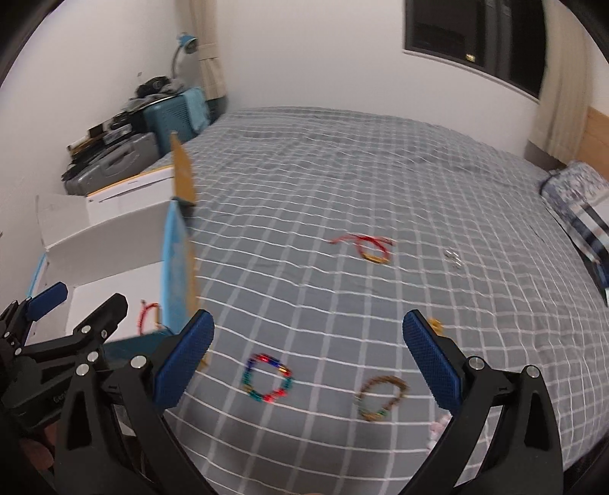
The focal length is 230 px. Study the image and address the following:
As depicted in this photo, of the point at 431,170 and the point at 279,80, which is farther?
the point at 279,80

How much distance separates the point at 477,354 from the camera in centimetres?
25.9

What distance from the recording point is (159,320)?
297mm

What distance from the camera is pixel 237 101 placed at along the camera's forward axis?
1.12m

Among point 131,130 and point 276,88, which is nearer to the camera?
point 131,130

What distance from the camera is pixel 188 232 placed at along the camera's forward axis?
1.462 feet

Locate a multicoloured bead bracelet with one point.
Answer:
(267, 379)

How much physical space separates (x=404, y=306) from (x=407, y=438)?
196 mm

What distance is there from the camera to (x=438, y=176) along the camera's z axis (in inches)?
27.68

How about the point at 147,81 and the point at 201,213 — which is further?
the point at 147,81

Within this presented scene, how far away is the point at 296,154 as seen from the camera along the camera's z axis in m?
0.77

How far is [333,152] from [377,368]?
0.72 meters

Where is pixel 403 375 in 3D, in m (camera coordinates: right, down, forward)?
(0.118, 0.164, 0.253)

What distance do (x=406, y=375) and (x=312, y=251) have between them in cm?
25.5

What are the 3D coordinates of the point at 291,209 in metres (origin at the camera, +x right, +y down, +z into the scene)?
(-0.043, -0.084, 0.512)

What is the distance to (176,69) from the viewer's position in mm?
922

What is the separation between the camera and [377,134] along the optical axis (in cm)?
87.9

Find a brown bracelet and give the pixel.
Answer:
(381, 396)

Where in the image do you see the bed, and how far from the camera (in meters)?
[343, 183], 0.631 meters
